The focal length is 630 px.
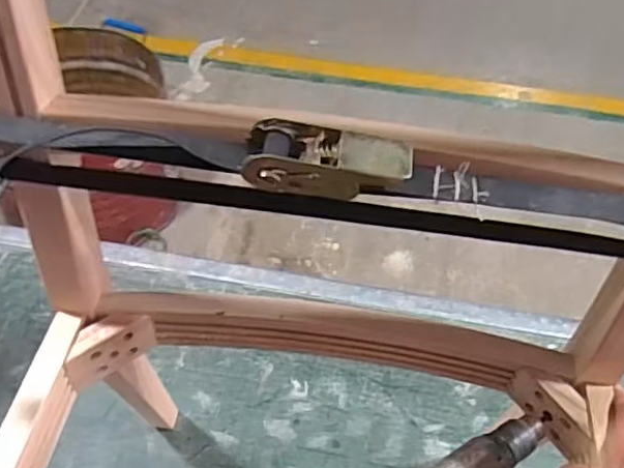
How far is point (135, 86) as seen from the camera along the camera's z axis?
1.94 m

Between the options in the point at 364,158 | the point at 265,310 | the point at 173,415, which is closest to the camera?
the point at 364,158

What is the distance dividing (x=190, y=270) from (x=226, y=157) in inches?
27.56

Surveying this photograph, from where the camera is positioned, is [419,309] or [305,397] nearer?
[305,397]

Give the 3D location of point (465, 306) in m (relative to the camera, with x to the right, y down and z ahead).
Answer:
(0.259, 0.124, 1.059)

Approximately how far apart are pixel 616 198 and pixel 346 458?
2.004ft

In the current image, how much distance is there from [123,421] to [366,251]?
1.16 meters

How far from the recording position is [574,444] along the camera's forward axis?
1.690ft

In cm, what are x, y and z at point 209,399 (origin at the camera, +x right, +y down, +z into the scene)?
(-15.4, 24.9, 93.8)

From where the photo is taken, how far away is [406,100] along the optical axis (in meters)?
2.24

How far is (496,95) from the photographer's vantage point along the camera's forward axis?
2.39 m

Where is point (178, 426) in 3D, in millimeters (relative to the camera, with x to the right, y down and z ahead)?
(-195, 281, 907)

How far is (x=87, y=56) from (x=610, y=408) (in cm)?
186.1

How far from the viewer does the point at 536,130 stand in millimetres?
2115

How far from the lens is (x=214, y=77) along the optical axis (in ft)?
7.83

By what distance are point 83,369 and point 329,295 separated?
57.7 centimetres

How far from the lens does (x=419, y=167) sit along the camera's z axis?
0.41 metres

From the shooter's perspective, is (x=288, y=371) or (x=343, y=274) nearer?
(x=288, y=371)

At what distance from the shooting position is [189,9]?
8.564 ft

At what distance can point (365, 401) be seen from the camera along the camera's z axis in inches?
37.10

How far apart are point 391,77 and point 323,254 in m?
0.82

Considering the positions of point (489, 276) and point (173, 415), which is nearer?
point (173, 415)

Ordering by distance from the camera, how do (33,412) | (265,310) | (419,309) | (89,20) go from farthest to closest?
(89,20) > (419,309) > (265,310) > (33,412)
